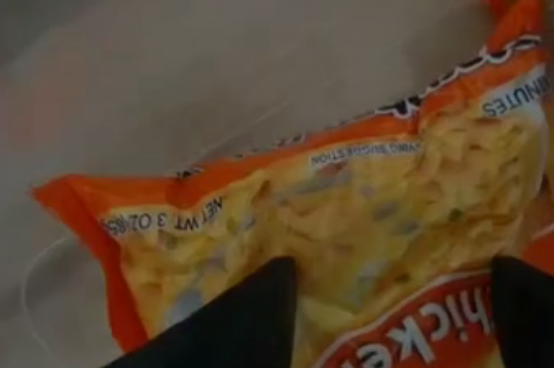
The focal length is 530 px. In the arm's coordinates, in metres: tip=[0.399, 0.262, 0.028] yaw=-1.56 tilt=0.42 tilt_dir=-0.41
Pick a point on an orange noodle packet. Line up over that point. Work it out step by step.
Orange noodle packet: pixel (382, 247)
Spot straight below the gripper: (401, 285)
Gap right in the picture ≈ -0.006 m
Gap up in the picture ≈ 0.008 m
Picture right, in the arm's axes = (cos(yaw), sin(yaw)) = (cos(-1.56), sin(-1.56)) = (0.011, -1.000)
Picture up, in the arm's axes = (-sin(yaw), cos(yaw)) = (1.000, 0.011)
Move = gap right * picture right + gap up * picture up = -0.006 * (0.011, -1.000) + 0.008 * (1.000, 0.011) = (0.008, 0.006) m
Target = tip + move = (0.399, 0.262) + (0.008, 0.006) = (0.407, 0.268) m
Distance to move = sqrt(0.008^2 + 0.006^2) = 0.010 m
Already lined up (within 0.02 m)? 0.010 < 0.02, so yes
